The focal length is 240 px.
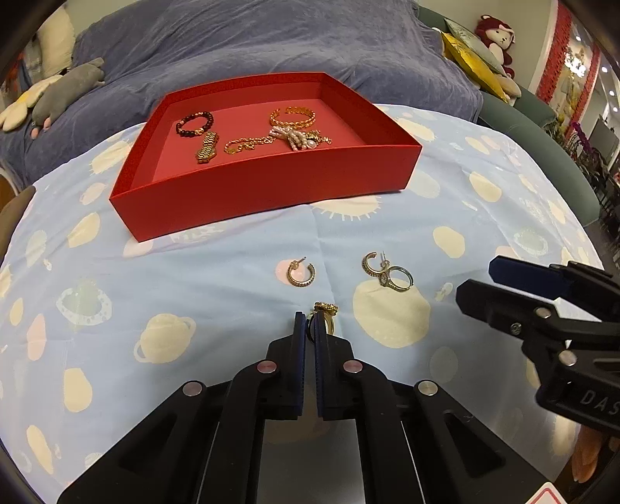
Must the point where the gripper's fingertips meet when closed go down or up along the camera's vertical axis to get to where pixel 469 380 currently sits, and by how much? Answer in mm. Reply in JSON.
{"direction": "down", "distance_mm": 44}

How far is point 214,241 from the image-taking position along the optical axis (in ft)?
0.52

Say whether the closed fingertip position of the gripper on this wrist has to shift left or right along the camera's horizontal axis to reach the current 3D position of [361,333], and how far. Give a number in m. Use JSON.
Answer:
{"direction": "right", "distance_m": 0.030}

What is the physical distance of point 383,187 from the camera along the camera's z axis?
0.19m

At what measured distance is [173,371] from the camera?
0.11 meters

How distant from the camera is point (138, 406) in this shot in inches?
3.64

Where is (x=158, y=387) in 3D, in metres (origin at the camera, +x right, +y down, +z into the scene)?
(-0.087, 0.072, 0.102)

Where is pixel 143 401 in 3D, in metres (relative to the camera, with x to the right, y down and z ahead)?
(-0.097, 0.081, 0.095)

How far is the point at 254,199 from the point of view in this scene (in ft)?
0.54

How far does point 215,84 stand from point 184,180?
23.7 centimetres

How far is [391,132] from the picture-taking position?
0.20 metres

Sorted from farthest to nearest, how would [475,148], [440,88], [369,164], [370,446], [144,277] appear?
1. [440,88]
2. [475,148]
3. [369,164]
4. [144,277]
5. [370,446]

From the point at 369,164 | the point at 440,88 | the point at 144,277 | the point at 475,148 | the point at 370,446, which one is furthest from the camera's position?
the point at 440,88

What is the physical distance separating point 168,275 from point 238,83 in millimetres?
287

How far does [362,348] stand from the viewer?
0.13 m

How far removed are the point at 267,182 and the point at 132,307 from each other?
0.415ft

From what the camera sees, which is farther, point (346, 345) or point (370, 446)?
point (346, 345)

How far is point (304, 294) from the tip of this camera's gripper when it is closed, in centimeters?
2.1

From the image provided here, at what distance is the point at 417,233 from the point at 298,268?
0.10 m

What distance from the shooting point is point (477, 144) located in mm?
321

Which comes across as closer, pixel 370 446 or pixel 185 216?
pixel 370 446

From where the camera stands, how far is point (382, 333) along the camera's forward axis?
13.5 cm

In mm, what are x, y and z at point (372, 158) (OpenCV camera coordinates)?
(45, -76, 163)

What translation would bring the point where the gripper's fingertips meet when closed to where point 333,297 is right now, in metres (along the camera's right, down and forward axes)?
(0.014, -0.012, 0.015)

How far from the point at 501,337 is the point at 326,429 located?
5.73 inches

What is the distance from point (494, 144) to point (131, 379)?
0.63 meters
